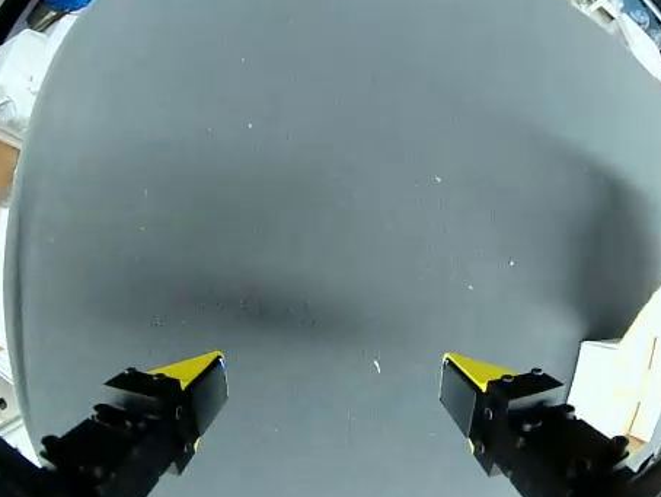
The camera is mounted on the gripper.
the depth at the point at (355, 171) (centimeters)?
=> I'd say 17.1 cm.
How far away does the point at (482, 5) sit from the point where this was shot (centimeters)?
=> Roughly 19.3 cm.
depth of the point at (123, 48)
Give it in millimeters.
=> Depth: 158 mm.
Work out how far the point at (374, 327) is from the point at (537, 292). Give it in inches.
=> My estimate is 4.8 in.
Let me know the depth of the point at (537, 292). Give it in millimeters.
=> That's 179 mm.
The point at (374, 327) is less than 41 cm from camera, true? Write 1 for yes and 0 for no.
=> 1
